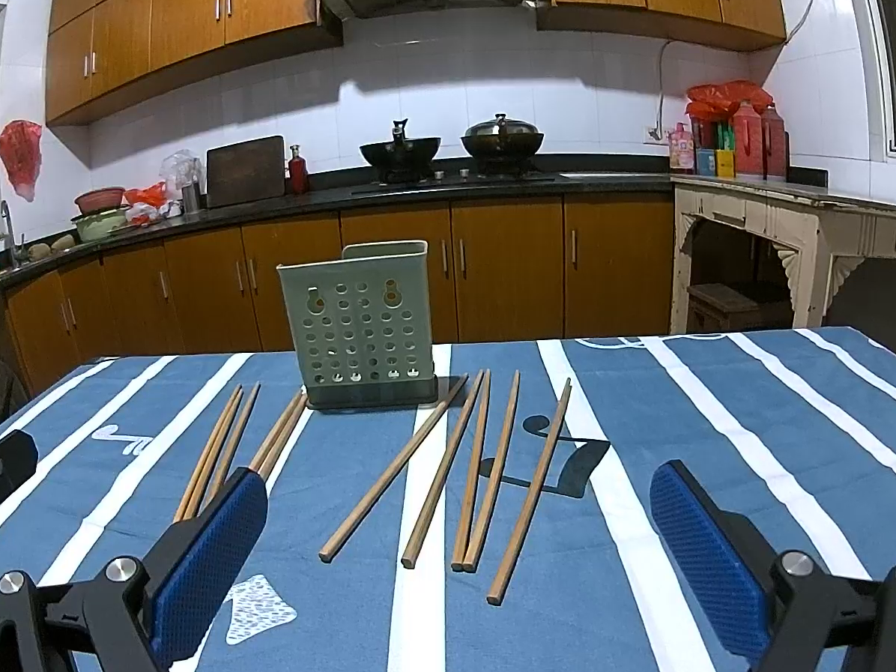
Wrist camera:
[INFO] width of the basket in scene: 12.9 cm
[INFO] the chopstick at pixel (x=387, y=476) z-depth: 32.7 cm
